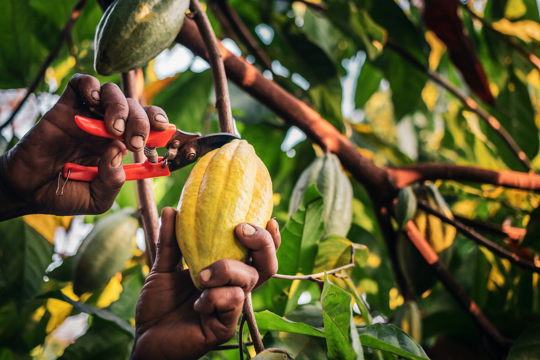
Estimate the camera's range to the thick brown branch near <296, 114>. around 31.5 inches
For this image, is the camera closer to the pruning shears or not, when compared with the green pod behind leaves near <104, 251>? Write 1 for yes and 0 for no. 1
Camera distance of the spot at <54, 180>? around 18.0 inches
quick check: the spot at <507, 99> or the spot at <253, 195> closer to cam? the spot at <253, 195>
How far apart are the thick brown branch near <296, 114> and the spot at <253, 195> in real space, point to point? around 15.8 inches
In this picture, how far from the camera is the spot at <132, 40>? around 19.5 inches
